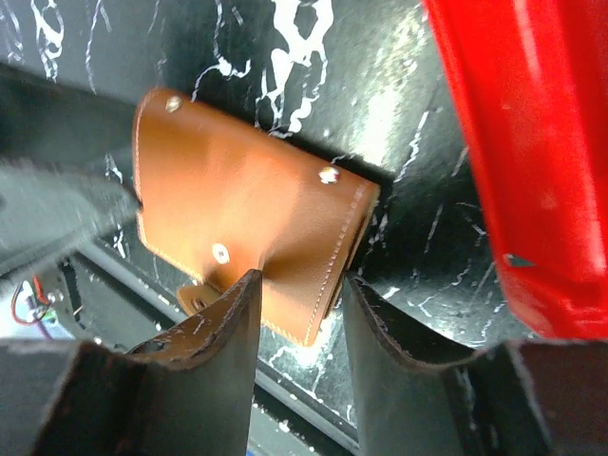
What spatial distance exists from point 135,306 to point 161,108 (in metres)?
0.18

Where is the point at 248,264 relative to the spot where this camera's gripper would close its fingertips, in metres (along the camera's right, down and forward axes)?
(-0.023, -0.006, 0.007)

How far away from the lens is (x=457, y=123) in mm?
108

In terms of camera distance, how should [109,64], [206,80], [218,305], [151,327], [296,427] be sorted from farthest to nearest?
[151,327]
[296,427]
[109,64]
[206,80]
[218,305]

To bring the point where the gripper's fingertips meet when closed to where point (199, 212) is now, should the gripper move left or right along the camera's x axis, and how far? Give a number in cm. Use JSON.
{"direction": "left", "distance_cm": 4.5}

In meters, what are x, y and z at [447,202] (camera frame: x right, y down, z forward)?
(0.045, -0.009, 0.119)

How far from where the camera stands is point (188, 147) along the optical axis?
0.15 m

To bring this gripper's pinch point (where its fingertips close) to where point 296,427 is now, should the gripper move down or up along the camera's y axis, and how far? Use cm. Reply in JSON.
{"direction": "down", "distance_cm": 10.0}

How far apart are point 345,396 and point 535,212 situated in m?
0.15

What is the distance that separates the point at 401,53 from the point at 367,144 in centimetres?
3.0

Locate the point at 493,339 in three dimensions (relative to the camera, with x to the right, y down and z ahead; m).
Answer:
(0.065, 0.038, 0.129)

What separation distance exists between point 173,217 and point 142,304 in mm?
134

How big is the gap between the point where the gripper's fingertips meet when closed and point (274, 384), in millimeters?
103

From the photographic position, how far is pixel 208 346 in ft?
0.25

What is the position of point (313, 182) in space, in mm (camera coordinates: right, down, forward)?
(2, -17, 127)

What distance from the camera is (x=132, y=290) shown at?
0.901ft

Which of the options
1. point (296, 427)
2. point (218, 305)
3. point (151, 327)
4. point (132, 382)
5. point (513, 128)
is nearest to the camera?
point (132, 382)

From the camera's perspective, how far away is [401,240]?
0.13 metres

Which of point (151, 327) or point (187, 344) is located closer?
point (187, 344)

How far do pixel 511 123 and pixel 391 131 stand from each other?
0.183ft

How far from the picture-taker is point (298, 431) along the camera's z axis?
0.737ft

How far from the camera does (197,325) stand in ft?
0.29

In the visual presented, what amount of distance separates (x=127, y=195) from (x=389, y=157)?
0.08 meters

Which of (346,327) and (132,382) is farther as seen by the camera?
(346,327)

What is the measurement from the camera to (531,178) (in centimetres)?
6.7

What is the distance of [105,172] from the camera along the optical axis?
223mm
